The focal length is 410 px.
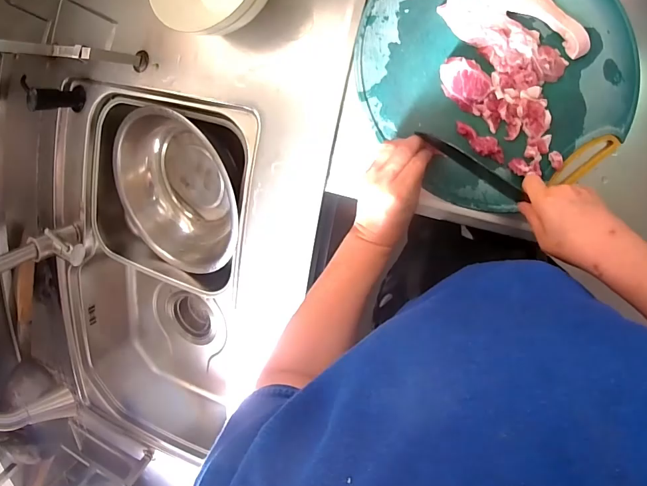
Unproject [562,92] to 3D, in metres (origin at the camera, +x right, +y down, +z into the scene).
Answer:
(0.278, -0.173, 0.396)

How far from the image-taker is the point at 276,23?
470 millimetres

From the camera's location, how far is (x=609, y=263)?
0.298 meters

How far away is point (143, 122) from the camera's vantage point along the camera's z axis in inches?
24.04

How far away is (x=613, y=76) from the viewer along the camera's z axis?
372 mm

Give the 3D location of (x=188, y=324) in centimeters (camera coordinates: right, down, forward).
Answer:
(-33.6, 20.5, 96.4)

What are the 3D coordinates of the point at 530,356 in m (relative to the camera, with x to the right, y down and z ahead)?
(0.129, 0.077, 0.233)

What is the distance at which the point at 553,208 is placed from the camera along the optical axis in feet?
1.098

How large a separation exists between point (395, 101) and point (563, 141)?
8.34 inches

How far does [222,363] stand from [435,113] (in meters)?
0.748

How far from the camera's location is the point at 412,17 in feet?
1.370

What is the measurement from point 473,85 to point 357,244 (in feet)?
0.722

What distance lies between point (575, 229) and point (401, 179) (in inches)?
7.27

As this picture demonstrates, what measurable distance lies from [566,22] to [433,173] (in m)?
0.246

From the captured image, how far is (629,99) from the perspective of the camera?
0.377 meters

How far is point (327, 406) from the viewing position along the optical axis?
0.840 feet

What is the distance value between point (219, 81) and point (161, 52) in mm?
112

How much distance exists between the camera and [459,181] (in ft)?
1.528
